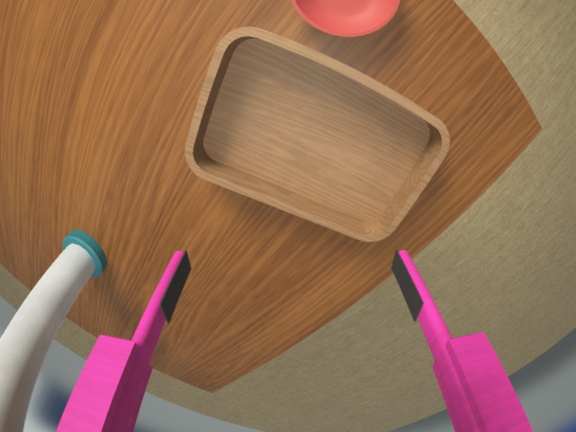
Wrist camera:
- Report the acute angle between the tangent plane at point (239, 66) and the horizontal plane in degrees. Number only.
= 0
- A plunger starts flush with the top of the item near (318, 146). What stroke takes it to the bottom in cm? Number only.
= 3.0
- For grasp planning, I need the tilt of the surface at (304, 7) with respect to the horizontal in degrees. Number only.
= 52
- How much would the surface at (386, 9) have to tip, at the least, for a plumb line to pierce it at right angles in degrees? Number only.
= 54
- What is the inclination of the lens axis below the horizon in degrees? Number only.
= 57
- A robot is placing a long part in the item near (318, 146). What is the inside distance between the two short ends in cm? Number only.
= 21.3
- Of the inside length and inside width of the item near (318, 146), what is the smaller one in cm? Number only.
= 13.3
